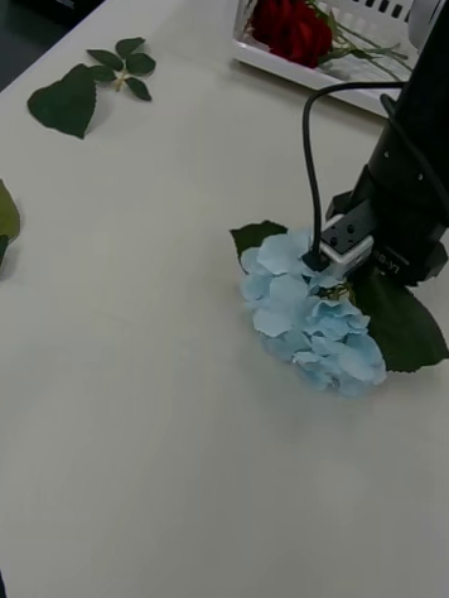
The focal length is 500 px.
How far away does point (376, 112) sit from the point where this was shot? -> 78.0 centimetres
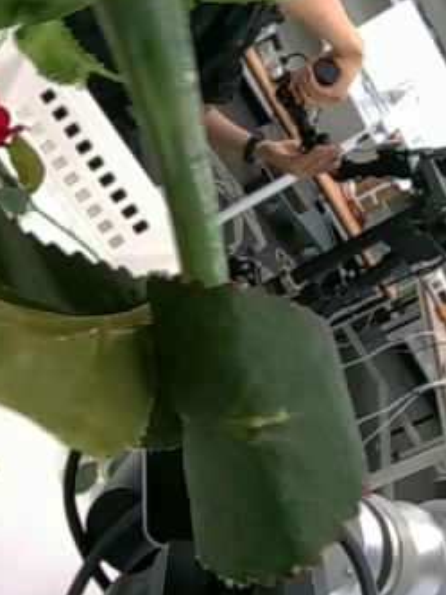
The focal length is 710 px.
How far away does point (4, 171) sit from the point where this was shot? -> 79.3 centimetres
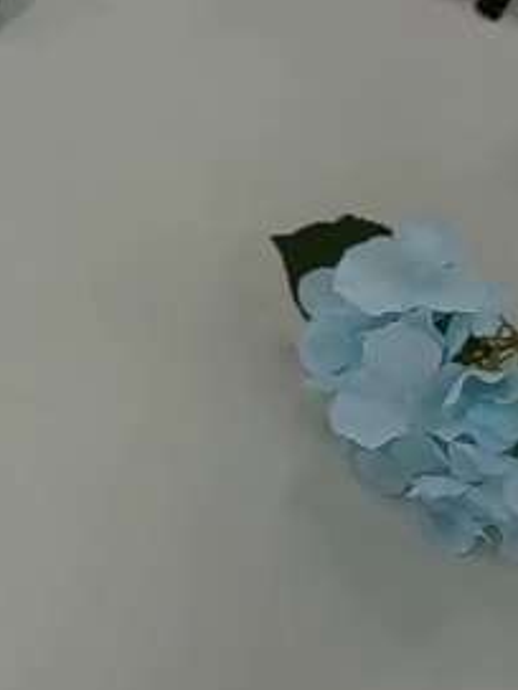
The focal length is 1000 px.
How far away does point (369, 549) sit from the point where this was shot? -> 45.2 centimetres
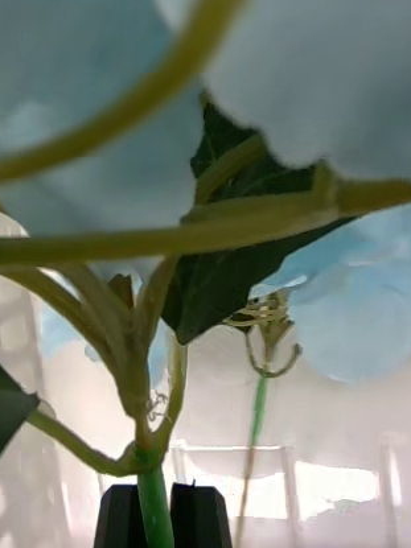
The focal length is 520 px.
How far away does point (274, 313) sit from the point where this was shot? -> 25.6 centimetres
